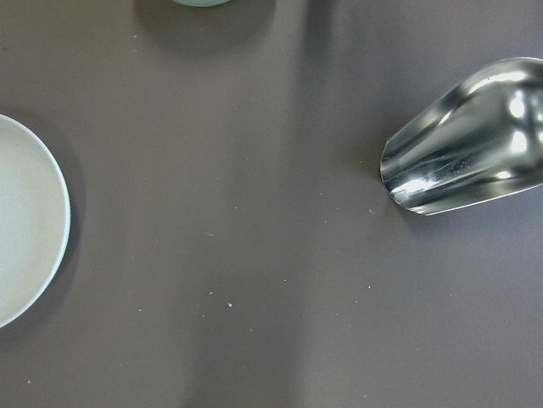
### Relative to the camera, is pixel (101,110) nearer than the metal scoop at (467,153)? (yes/no)
No

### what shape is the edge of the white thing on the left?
rounded, like part of a circle

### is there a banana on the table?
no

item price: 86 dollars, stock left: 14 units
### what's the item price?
86 dollars

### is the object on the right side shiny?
yes, it's shiny

